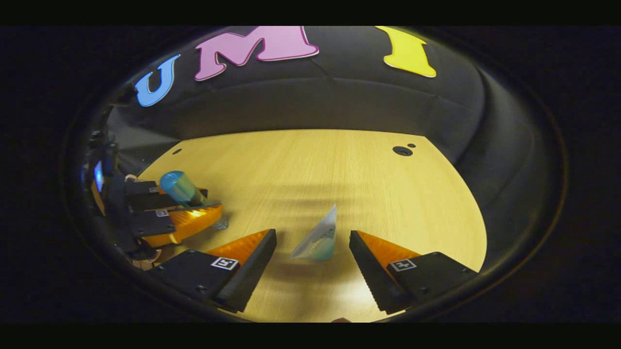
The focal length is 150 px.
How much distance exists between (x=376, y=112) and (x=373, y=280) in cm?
46.4

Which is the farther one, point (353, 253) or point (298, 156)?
point (298, 156)

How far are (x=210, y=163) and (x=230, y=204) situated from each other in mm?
220

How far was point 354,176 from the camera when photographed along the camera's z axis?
0.258m

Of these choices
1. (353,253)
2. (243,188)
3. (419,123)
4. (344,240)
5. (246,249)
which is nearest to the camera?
(246,249)

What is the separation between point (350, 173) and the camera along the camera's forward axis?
26.5 cm

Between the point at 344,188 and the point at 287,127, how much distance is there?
352 mm

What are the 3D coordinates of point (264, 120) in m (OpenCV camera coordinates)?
(-0.159, -0.257, 0.438)

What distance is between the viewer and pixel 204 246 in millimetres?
167

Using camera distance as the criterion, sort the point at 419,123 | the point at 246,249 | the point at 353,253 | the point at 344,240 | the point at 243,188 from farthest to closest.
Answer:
the point at 419,123 → the point at 243,188 → the point at 344,240 → the point at 353,253 → the point at 246,249

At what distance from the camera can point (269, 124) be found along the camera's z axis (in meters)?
0.457

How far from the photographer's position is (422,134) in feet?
1.241

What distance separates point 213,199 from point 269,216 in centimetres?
13.9

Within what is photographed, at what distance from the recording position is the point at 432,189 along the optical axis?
0.209 meters

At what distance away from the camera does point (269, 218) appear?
205mm

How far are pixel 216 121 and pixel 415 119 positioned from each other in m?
0.735

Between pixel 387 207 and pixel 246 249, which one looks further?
pixel 387 207

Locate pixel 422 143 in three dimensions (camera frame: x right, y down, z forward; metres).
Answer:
(0.365, -0.158, 0.348)

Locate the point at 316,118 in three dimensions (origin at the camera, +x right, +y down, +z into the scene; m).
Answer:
(0.018, -0.242, 0.419)

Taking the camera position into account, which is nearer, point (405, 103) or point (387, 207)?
point (387, 207)

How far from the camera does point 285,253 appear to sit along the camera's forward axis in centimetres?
16.6

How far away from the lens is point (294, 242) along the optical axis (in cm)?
17.7

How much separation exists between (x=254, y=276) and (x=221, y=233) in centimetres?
15.0
